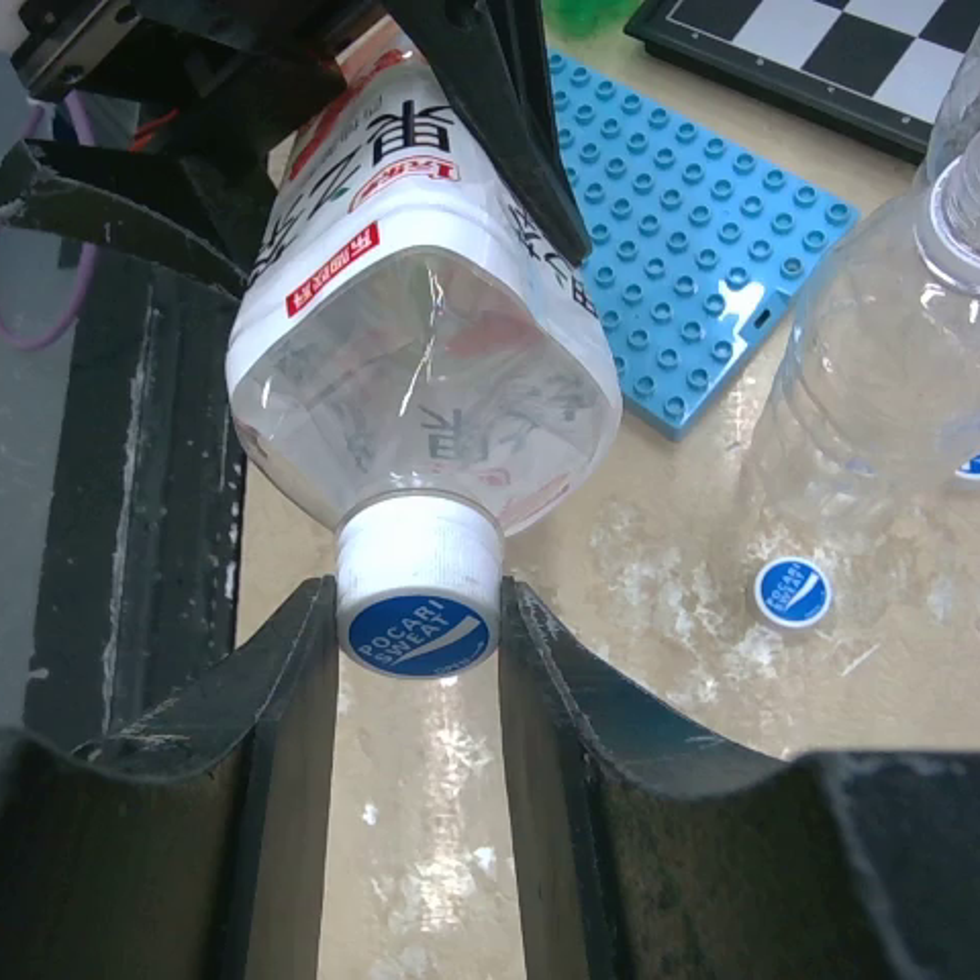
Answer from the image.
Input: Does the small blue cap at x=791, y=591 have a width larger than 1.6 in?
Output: No
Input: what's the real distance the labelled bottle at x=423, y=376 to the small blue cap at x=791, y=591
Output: 9.0 in
